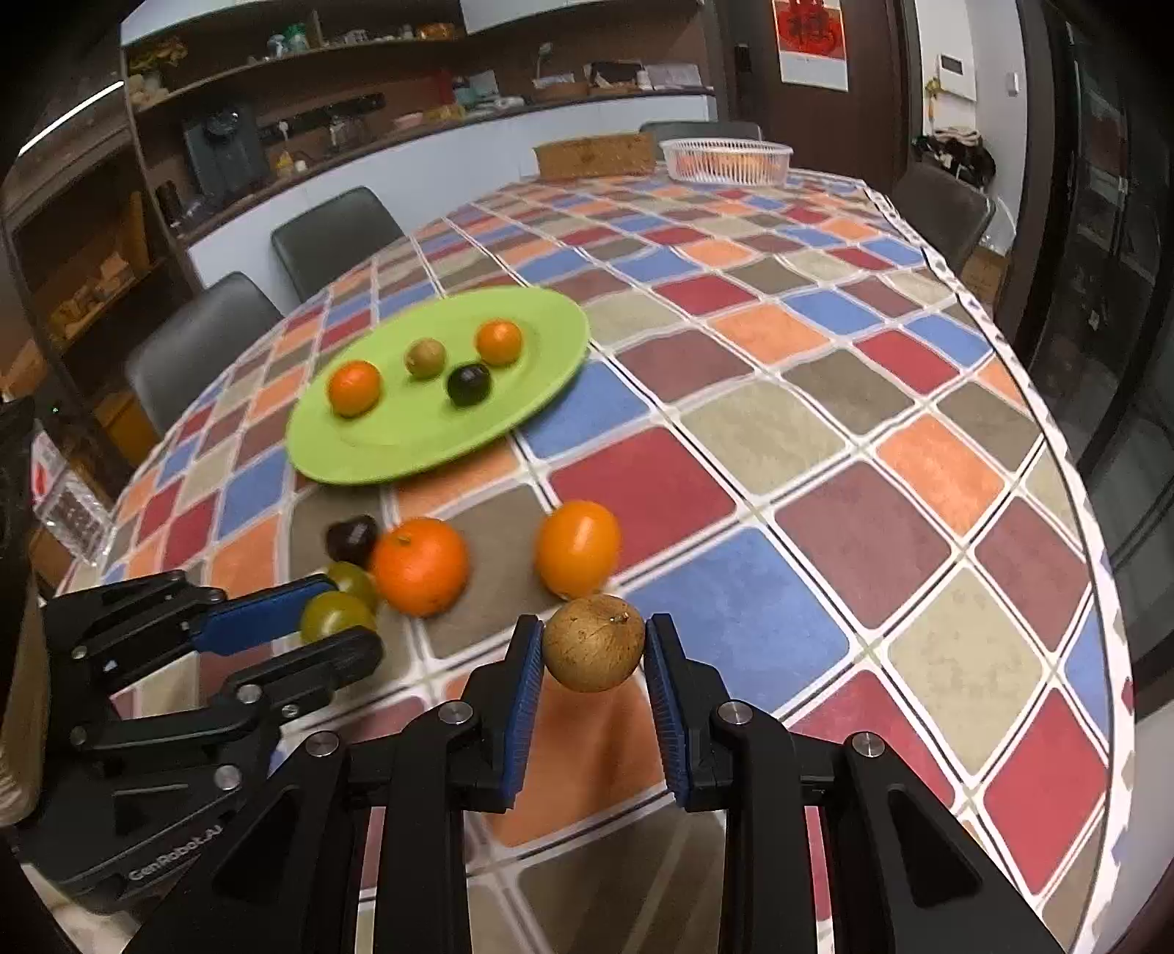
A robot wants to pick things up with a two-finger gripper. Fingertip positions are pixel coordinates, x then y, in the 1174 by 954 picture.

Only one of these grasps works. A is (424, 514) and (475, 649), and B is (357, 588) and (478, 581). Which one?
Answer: A

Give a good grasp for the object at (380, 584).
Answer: [[402, 660], [457, 512]]

